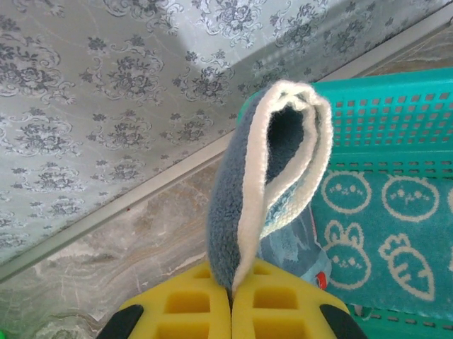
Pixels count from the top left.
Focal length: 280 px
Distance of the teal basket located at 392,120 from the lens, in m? 0.272 meters.
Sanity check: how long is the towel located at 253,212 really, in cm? 6.4 centimeters.
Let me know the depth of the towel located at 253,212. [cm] 7.1 centimeters.
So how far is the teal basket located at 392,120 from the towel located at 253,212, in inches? 10.3 inches.
